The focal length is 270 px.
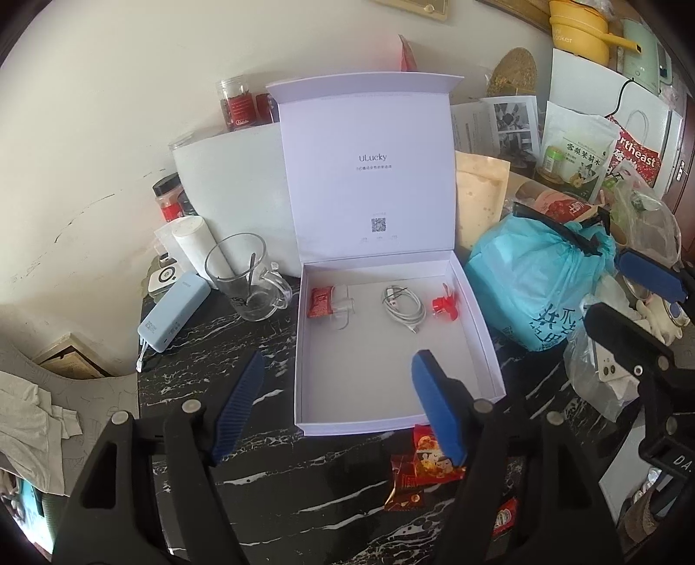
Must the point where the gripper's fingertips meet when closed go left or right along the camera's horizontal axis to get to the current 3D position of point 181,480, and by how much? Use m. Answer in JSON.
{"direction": "left", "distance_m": 0.037}

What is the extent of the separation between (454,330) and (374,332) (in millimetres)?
112

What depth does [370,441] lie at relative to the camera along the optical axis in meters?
0.263

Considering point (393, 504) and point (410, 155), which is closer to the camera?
point (393, 504)

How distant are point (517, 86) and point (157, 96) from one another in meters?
0.750

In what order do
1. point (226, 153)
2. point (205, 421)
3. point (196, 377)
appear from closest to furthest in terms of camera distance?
point (205, 421)
point (226, 153)
point (196, 377)

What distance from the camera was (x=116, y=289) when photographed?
51.8cm

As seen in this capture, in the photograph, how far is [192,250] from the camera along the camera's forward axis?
0.369 meters

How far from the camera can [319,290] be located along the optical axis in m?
0.399

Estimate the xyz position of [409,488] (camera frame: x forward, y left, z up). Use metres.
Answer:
(0.209, -0.074, -0.219)

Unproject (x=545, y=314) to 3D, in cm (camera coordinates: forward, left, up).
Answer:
(22.4, -22.5, -3.9)

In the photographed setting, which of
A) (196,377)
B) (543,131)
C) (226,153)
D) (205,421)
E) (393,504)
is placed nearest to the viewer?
(205,421)

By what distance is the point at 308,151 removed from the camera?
0.310 meters

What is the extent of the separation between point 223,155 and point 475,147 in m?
0.454

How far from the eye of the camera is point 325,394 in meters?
0.305

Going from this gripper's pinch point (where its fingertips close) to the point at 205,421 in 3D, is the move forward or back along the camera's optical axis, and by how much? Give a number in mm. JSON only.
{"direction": "back", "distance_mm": 66}

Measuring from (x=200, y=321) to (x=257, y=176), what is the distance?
0.252 metres

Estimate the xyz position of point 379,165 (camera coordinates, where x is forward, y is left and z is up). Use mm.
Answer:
(316, -52, 145)

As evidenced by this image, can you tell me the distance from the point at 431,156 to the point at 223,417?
350 mm

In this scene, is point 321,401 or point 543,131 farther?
point 543,131

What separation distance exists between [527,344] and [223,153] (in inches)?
19.06

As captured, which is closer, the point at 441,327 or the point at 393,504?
the point at 393,504

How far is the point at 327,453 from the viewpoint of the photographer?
0.257 metres

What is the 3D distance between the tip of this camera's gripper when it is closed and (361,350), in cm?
21.9

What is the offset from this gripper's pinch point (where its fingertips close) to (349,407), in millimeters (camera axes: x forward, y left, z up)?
(161, -13, -117)

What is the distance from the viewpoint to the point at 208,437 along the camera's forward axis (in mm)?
60

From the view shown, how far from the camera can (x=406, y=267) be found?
0.389 m
